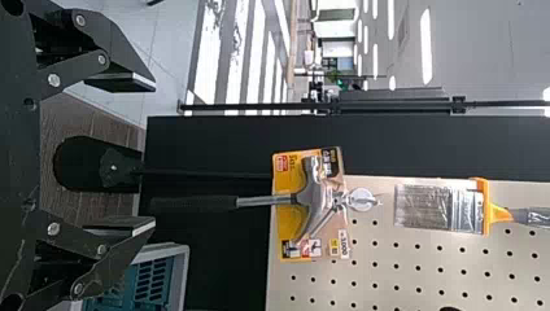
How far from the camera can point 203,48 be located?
203.6cm

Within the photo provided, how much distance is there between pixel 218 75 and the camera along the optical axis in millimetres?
2276

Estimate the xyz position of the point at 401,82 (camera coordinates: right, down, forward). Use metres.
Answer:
(1.705, -0.979, 3.778)

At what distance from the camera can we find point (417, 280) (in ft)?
1.27

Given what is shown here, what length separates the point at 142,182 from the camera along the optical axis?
1.622ft

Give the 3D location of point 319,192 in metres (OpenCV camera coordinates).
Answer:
(0.053, 0.046, 0.338)

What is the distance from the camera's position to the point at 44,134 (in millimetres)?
348

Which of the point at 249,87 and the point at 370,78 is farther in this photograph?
the point at 370,78

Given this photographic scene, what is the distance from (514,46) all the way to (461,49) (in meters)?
0.57

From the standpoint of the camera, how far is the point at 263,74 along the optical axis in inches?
136.21

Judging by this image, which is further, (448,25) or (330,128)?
(448,25)

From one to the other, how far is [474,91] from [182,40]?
2589 millimetres

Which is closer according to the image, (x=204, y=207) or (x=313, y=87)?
(x=204, y=207)

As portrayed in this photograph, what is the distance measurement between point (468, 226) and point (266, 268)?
0.916ft

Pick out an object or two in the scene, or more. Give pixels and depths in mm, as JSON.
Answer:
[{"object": "hanging hammer", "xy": [266, 198], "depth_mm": 354}]

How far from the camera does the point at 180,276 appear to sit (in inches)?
15.91

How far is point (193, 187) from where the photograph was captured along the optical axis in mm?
480

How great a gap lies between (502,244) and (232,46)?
8.366 feet
